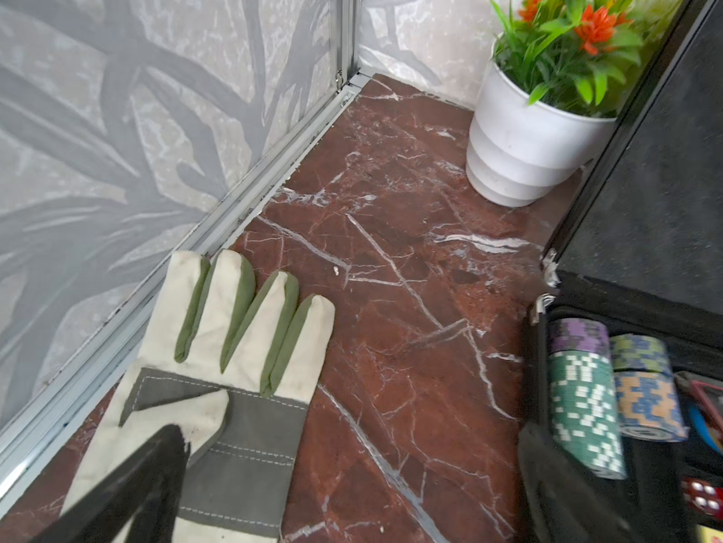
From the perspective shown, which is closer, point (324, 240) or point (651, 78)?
point (651, 78)

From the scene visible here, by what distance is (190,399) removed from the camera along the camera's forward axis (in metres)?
0.21

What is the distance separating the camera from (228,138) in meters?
0.34

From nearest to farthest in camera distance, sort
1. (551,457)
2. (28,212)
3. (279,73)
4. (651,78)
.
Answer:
1. (551,457)
2. (651,78)
3. (28,212)
4. (279,73)

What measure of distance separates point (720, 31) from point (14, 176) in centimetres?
42.3

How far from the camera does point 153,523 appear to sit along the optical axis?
7.5 centimetres

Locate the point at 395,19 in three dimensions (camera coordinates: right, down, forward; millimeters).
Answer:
(46, -317, 405)

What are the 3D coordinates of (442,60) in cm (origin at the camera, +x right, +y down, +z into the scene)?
(11.1, -27.1, 41.4)

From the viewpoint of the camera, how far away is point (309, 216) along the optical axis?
30.8cm

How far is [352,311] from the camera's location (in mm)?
264

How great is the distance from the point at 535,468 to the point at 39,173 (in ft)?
1.03

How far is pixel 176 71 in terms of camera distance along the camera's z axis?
0.855ft

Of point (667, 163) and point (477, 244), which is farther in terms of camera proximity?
point (477, 244)

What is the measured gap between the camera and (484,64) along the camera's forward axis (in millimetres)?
390

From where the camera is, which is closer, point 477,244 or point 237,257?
point 237,257

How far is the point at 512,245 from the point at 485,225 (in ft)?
0.11

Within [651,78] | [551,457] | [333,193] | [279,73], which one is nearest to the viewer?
[551,457]

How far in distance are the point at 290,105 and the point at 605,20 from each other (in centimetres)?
34.3

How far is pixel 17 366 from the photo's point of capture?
0.24m

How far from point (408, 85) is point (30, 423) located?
51.2 centimetres

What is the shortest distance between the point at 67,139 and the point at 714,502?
491 millimetres

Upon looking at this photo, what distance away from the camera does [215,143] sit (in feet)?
1.08

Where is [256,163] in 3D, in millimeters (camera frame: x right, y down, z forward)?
(-136, -133, 400)
